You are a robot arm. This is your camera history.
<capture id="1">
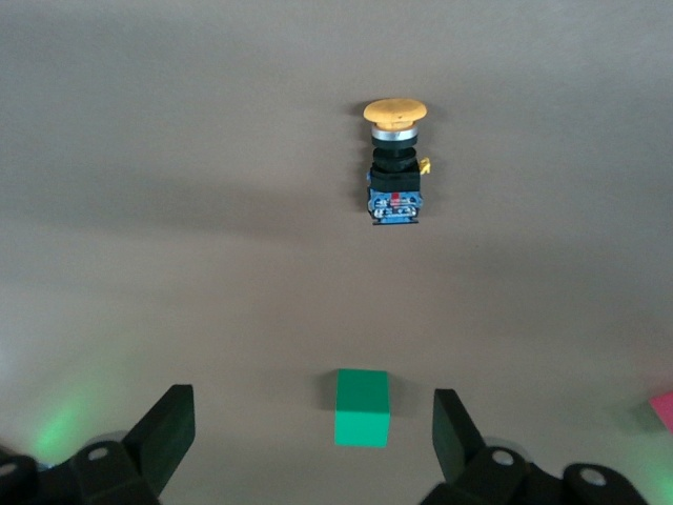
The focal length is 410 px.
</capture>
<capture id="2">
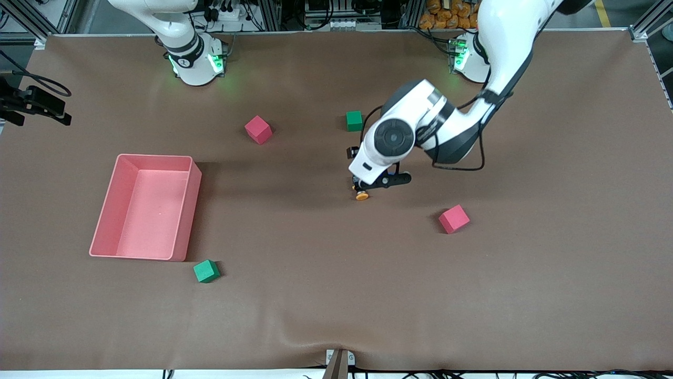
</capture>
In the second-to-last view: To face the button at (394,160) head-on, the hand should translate 4.5 centimeters right and 11.5 centimeters up.
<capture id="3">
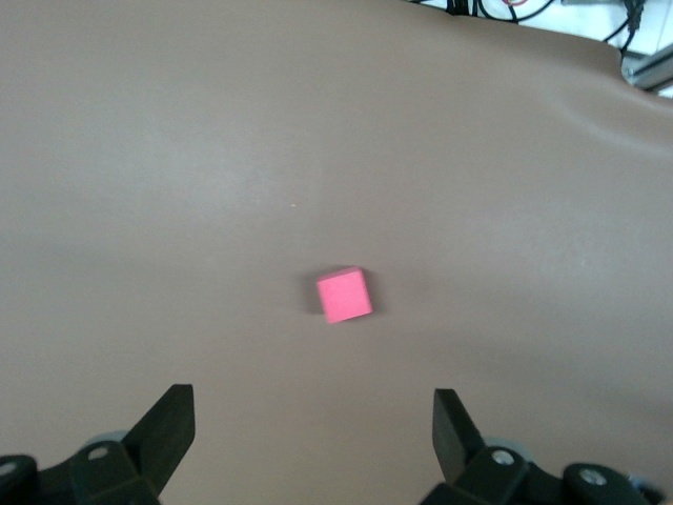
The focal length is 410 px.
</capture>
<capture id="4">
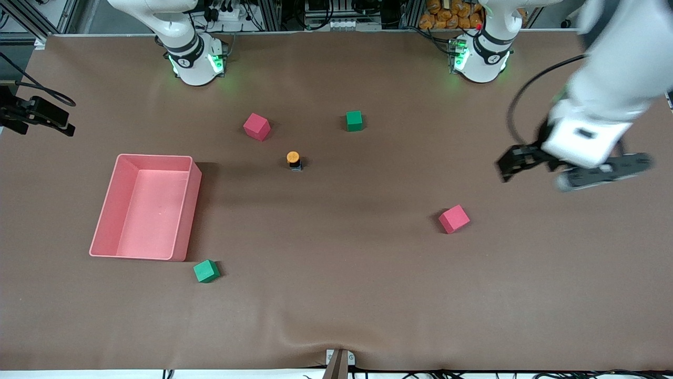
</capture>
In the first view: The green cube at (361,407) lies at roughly 36.4 centimeters from the camera.
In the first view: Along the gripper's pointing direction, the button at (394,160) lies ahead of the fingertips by 10.7 centimeters.
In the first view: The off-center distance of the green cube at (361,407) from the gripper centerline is 2.9 centimeters right.
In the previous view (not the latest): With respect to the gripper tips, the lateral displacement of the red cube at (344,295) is 1.6 centimeters right.
